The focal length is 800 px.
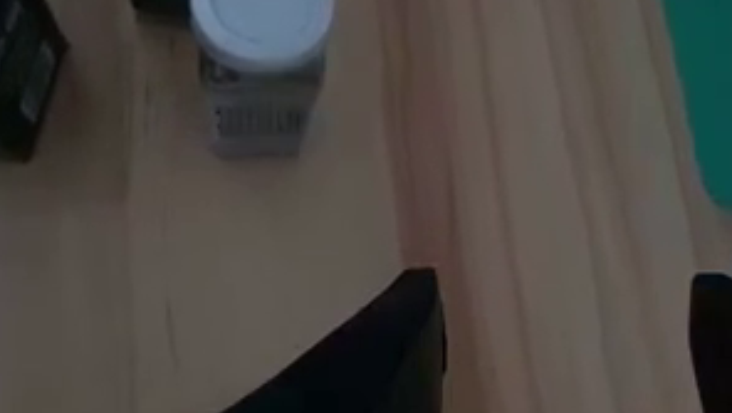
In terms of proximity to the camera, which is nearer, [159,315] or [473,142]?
[159,315]

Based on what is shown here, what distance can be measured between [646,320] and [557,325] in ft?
0.15

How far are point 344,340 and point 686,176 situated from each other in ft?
1.14

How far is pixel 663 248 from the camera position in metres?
0.38

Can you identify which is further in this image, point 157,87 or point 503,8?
point 503,8

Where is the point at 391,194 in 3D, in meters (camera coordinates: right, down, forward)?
(0.013, -0.006, 0.366)

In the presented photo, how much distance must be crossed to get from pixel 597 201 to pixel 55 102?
243 mm

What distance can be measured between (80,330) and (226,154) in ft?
0.29

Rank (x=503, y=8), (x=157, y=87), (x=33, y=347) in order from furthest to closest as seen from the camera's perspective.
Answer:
(x=503, y=8), (x=157, y=87), (x=33, y=347)

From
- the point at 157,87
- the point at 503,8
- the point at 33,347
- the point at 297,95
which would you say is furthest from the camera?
the point at 503,8

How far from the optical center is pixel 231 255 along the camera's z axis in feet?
1.15

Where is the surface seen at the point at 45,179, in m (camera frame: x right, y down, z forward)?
(-0.126, -0.011, 0.348)

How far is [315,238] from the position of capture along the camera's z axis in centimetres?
35.7

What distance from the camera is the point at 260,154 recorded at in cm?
35.6

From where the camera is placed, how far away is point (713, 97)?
0.38 metres

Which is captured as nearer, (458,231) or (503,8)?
(458,231)

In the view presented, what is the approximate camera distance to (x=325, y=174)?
14.33 inches

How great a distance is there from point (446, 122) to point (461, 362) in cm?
11.0

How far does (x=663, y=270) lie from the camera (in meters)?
0.38

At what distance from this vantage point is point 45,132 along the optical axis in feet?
1.16

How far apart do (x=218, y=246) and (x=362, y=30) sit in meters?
0.12

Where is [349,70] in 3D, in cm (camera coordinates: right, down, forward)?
(-0.7, -6.3, 37.7)

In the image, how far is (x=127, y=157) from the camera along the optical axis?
0.35 m
